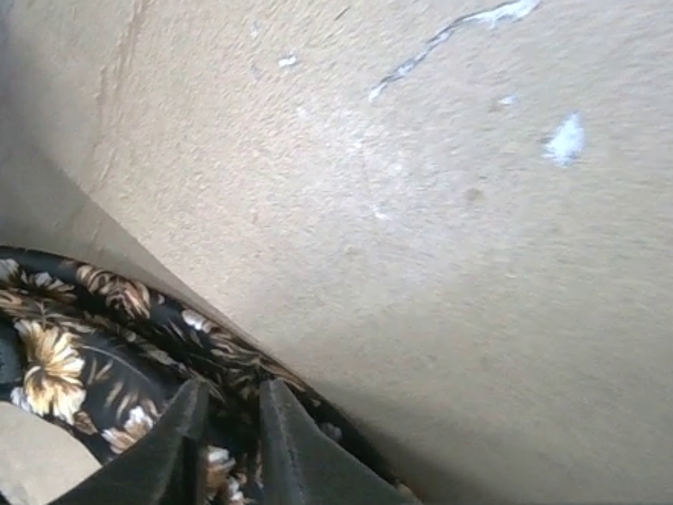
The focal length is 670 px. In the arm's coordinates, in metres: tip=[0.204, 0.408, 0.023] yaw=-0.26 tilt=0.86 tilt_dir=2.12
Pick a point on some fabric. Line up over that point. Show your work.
Fabric: pixel (118, 340)
Spot straight below the gripper: (241, 389)
Gap right in the picture ~ -0.031 m
Gap up in the picture ~ 0.007 m
Picture right, in the arm's axes = (cos(yaw), sin(yaw)) = (cos(-0.26), sin(-0.26)) = (0.966, -0.257)
Picture up, in the arm's axes = (-sin(yaw), cos(yaw)) = (0.257, 0.966)
Move = gap right * picture right + gap up * picture up = -0.031 * (0.966, -0.257) + 0.007 * (0.257, 0.966) = (-0.028, 0.015) m
Target = tip + move = (0.204, 0.408) + (-0.028, 0.015) = (0.176, 0.423) m
Distance to move = sqrt((-0.028)**2 + 0.015**2) = 0.032 m
Lined up to begin with (within 0.02 m)? 0.032 >= 0.02, so no
